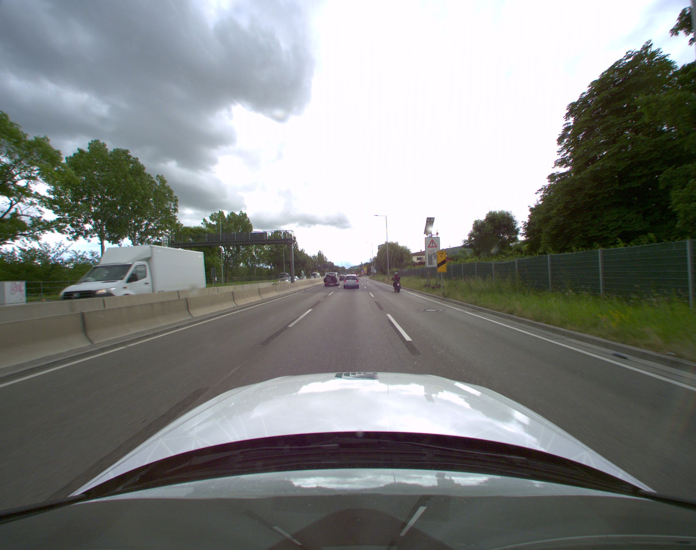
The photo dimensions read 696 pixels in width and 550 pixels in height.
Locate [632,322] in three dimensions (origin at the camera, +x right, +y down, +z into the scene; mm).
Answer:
(6181, 1071, 5748)

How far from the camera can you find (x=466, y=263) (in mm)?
23393

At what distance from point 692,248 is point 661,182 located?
23.9 feet

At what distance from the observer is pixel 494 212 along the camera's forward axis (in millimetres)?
31203

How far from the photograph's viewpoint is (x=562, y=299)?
980 cm

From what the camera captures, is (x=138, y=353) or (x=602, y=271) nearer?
(x=138, y=353)

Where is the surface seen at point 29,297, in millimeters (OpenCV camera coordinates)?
(-22649, 1633, 18256)

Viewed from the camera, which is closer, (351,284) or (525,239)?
(351,284)

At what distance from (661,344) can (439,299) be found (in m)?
10.7

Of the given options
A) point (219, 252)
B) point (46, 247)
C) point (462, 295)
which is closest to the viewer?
point (462, 295)

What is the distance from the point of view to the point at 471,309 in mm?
11053

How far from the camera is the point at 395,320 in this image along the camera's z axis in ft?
28.2

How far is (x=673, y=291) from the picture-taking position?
7.35 m

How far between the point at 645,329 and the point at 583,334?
972 mm

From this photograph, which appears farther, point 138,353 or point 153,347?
point 153,347

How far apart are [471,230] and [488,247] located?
3405mm

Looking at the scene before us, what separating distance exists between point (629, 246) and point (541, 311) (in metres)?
3.98

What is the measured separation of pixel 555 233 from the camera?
1659 centimetres

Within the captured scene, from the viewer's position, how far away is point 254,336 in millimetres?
6600

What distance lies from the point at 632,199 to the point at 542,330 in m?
15.8

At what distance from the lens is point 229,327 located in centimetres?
795

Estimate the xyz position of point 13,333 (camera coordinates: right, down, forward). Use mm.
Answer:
(-6002, 1057, 4612)

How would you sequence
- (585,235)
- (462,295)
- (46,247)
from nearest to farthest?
(462,295) < (585,235) < (46,247)
